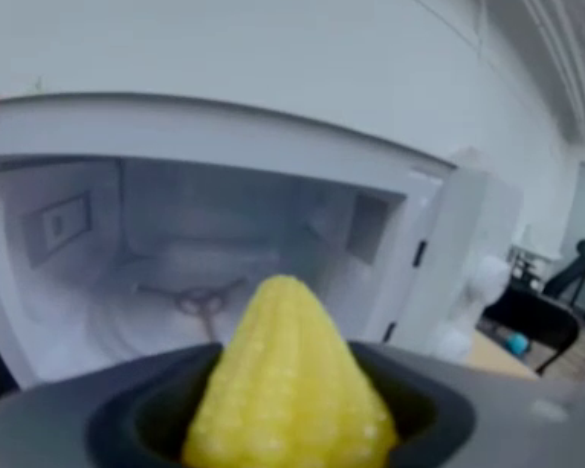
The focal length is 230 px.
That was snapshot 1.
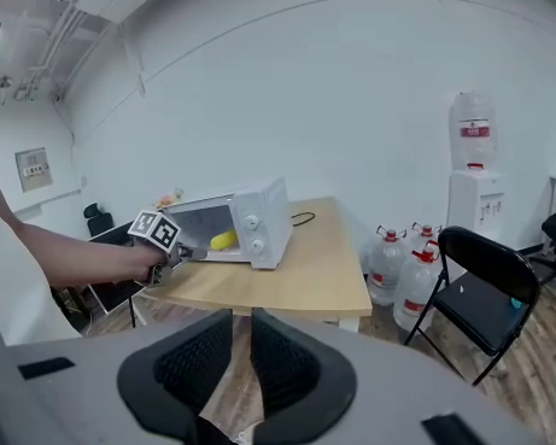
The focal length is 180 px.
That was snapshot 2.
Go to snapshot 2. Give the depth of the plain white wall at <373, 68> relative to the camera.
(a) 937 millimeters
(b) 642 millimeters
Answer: (a) 937 millimeters
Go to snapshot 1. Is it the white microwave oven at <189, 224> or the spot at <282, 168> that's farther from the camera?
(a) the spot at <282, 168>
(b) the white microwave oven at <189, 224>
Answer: (b) the white microwave oven at <189, 224>
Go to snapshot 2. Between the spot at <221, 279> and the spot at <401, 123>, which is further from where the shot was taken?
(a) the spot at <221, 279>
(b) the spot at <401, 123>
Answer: (b) the spot at <401, 123>
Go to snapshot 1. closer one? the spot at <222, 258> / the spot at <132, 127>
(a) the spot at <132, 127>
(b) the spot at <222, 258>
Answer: (a) the spot at <132, 127>
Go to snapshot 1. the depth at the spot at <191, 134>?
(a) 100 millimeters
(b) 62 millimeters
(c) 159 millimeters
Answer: (a) 100 millimeters
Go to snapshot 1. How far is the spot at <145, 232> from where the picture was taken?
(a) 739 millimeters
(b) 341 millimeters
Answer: (b) 341 millimeters
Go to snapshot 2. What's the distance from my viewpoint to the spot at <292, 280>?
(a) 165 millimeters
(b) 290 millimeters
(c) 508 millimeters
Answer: (c) 508 millimeters
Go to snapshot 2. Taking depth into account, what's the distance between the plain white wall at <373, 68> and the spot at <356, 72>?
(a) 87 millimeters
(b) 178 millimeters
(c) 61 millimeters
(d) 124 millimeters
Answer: (d) 124 millimeters
